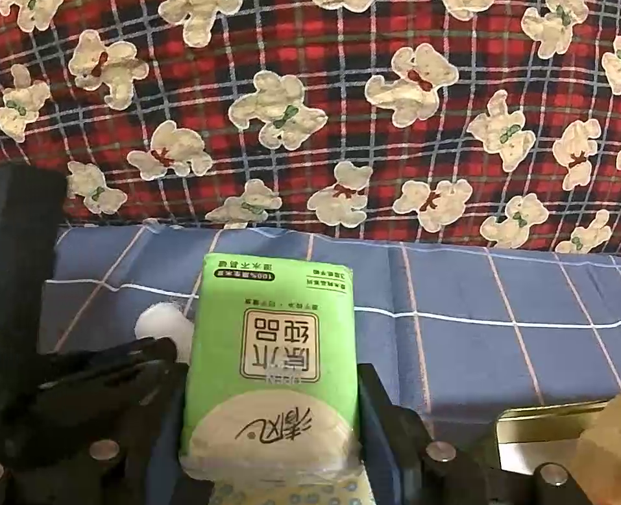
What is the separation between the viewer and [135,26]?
24.9 cm

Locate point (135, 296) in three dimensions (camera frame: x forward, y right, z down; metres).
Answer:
(0.306, -0.144, 0.036)

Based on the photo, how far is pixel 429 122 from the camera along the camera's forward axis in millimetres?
313

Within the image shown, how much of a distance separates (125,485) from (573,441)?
0.26 m

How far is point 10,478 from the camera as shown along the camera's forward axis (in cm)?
5.4

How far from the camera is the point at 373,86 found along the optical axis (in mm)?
294

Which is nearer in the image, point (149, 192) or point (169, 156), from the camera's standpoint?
point (169, 156)

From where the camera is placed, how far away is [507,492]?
6.5 centimetres

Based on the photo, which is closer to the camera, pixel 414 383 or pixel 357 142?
pixel 414 383

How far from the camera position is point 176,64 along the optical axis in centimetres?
27.4

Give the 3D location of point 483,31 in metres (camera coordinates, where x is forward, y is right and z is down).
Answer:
(0.259, 0.141, -0.174)

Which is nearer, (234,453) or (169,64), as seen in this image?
(234,453)

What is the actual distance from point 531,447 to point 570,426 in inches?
1.13

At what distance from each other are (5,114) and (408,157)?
0.38m

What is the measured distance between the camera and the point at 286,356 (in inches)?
4.12

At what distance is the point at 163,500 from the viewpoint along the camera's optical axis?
0.234ft

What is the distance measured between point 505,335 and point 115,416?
0.29m

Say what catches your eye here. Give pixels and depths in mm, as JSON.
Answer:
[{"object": "gold metal tin", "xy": [523, 418], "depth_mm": 179}, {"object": "red plaid quilt", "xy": [265, 18], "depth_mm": 255}, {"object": "green tissue pack", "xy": [270, 362], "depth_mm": 103}]
